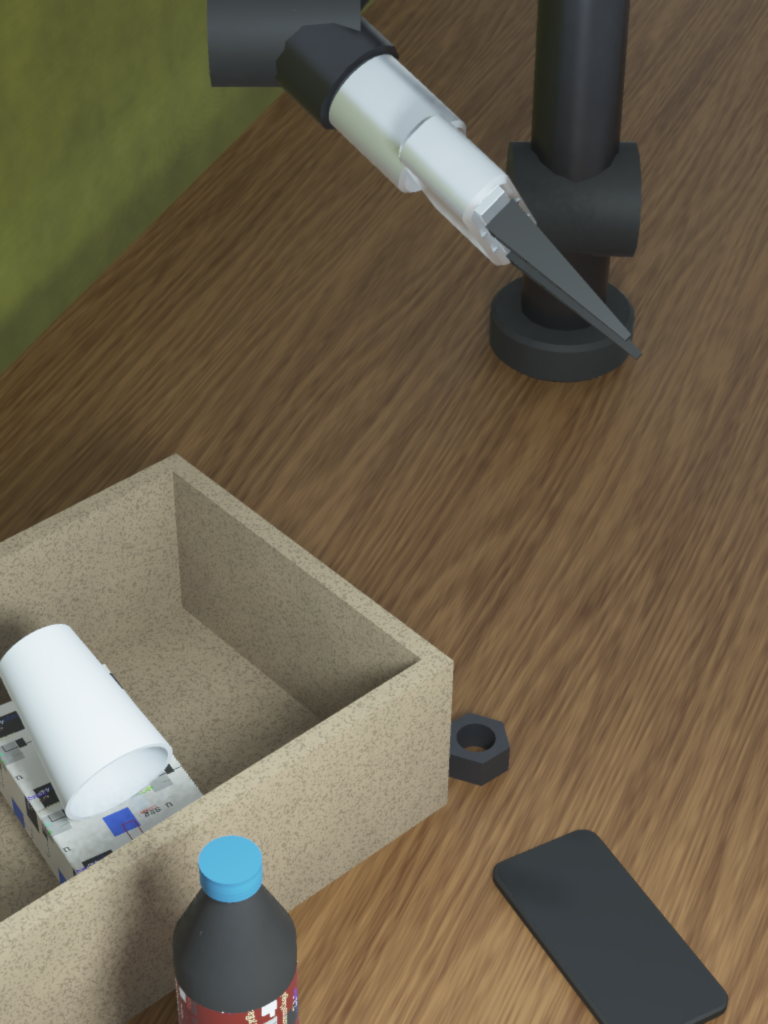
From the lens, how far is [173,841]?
1068 mm

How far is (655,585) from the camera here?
140.8 cm

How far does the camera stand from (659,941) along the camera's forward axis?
1158 millimetres

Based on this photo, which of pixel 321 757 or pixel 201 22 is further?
pixel 201 22

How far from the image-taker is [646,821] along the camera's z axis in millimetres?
1239

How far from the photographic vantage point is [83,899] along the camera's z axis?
1038 mm

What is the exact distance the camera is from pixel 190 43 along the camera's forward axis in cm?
196.1

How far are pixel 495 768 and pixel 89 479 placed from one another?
409 mm

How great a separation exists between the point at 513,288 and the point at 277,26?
429 mm

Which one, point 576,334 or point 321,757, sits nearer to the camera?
point 321,757

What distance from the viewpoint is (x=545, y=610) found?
1.386 m

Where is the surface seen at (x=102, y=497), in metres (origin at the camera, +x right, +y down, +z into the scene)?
(-0.177, -0.009, 1.285)

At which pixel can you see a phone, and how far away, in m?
(607, 934), 1.162 m

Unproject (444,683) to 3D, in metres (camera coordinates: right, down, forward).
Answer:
(0.035, 0.099, 1.178)

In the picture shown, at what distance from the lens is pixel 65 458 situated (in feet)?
4.955

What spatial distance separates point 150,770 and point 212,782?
0.078 metres

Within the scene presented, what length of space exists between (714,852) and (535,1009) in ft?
0.531

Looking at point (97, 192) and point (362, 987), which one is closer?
point (362, 987)

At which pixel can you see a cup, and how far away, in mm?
(81, 723), 1140 mm
